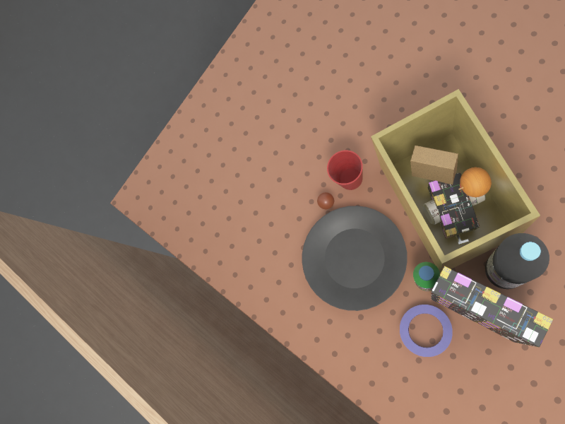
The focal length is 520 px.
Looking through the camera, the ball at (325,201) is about 1.27 meters away.
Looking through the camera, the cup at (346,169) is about 1.31 meters away.
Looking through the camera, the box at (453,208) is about 1.14 meters away.
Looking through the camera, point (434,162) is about 1.08 meters away.
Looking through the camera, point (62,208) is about 2.45 meters away.
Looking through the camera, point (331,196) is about 1.28 meters away.
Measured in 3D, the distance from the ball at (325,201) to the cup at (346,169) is 0.11 meters.
